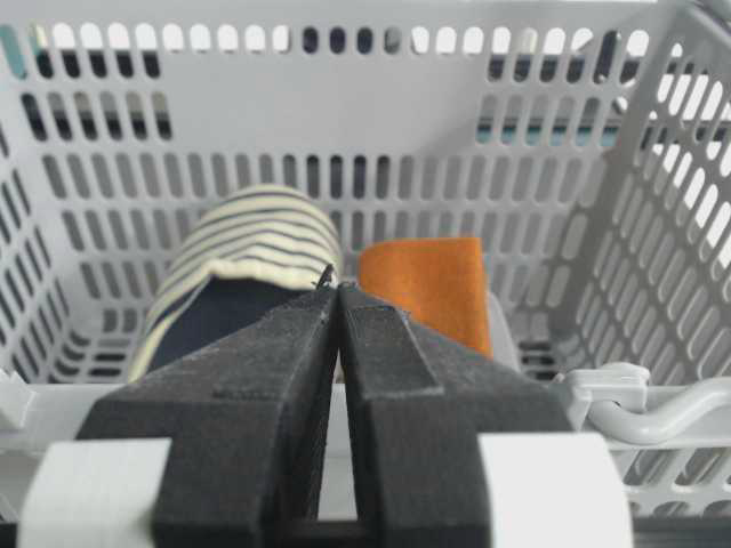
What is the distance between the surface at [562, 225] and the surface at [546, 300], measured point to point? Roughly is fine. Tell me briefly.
They're about 0.07 meters apart.
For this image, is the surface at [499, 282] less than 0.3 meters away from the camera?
No
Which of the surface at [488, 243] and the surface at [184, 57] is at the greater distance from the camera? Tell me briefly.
The surface at [488, 243] is further away.
